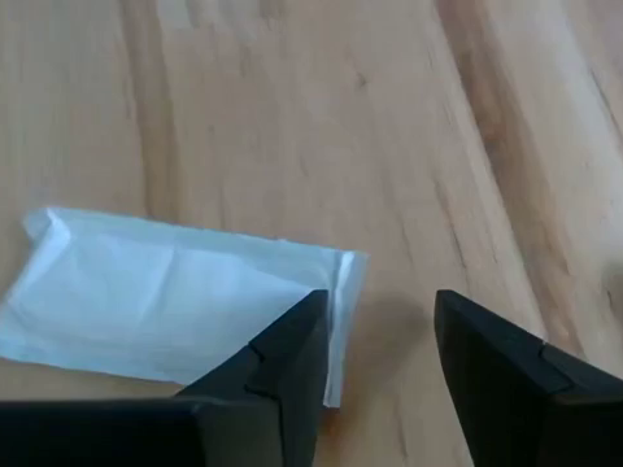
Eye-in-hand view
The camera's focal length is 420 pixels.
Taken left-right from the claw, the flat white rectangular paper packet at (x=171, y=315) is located 5.8 cm left.
